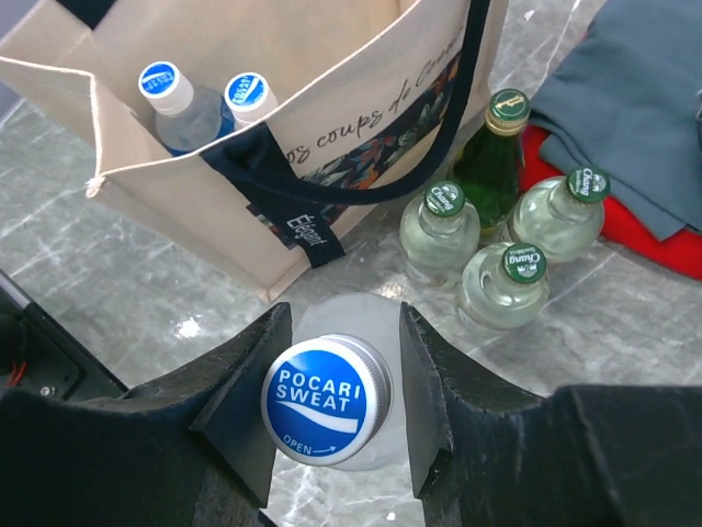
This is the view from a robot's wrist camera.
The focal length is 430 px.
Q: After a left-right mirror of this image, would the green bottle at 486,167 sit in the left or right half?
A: left
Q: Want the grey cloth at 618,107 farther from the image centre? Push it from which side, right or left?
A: left
